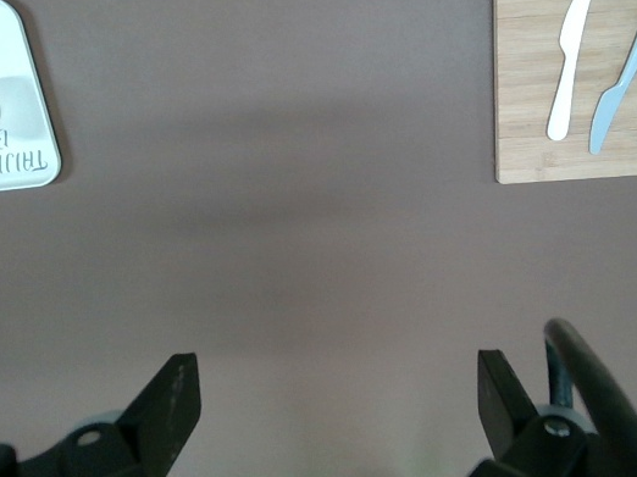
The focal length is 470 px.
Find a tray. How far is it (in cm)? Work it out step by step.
Pixel: (11, 50)
Edges: (18, 15), (18, 188)
Size in the image = 188 - 15 = 173 px
Actual size: about 20.6 cm
Depth = focal length * actual size / size in the image = 470 * 20.6 / 173 = 56.0 cm
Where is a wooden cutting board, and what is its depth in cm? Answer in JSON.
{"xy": [621, 64], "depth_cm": 51.7}
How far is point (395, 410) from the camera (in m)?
0.65
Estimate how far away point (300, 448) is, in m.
0.67
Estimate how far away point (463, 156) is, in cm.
56.2
